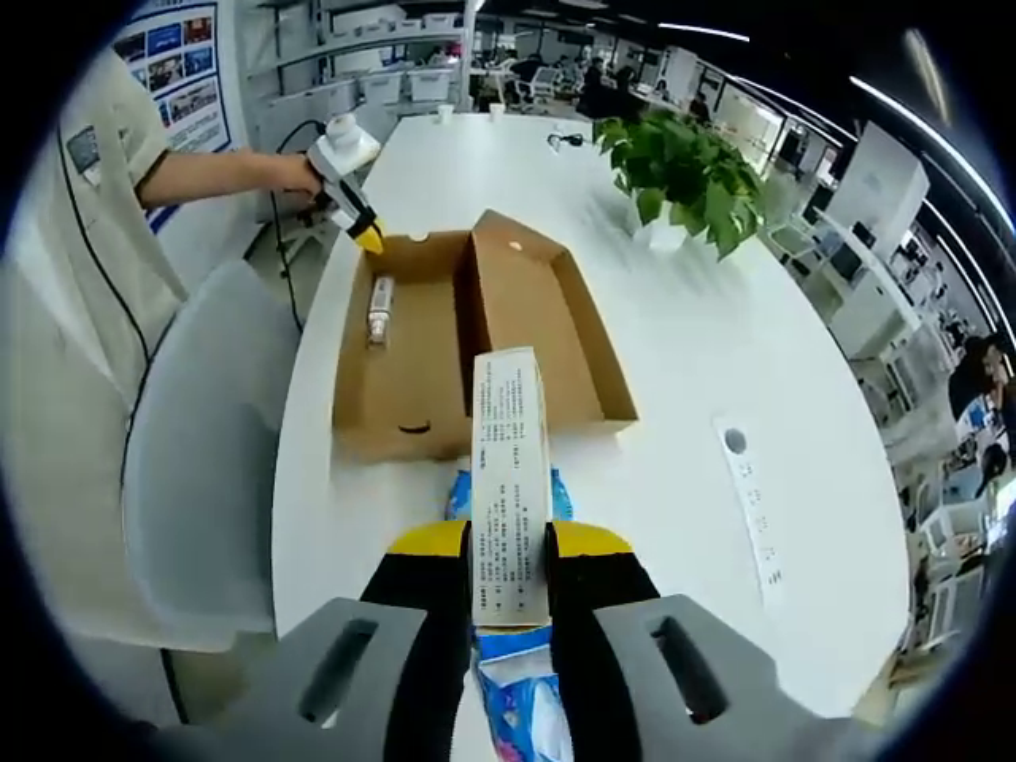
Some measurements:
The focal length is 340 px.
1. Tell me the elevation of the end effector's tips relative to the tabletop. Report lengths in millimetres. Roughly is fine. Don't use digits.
two hundred nine millimetres
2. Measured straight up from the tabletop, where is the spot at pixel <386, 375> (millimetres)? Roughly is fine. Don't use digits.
zero millimetres
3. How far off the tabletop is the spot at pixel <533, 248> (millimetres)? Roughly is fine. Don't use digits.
fifty-five millimetres
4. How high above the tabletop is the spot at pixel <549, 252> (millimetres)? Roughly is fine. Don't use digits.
forty-seven millimetres
